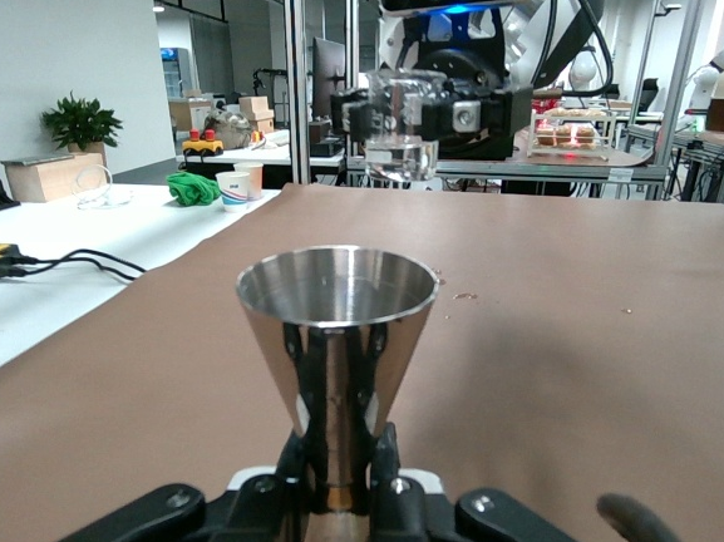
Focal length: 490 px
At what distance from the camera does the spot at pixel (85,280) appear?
0.739 metres
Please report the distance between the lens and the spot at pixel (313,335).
0.099 metres
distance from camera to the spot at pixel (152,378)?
0.478 metres
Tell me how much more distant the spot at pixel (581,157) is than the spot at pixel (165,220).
0.876 metres
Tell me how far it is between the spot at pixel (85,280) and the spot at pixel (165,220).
0.353 metres
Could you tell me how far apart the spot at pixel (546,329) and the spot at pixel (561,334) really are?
0.018 metres
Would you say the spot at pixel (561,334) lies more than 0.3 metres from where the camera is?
Yes
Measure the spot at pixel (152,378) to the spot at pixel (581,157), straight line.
1.915 metres
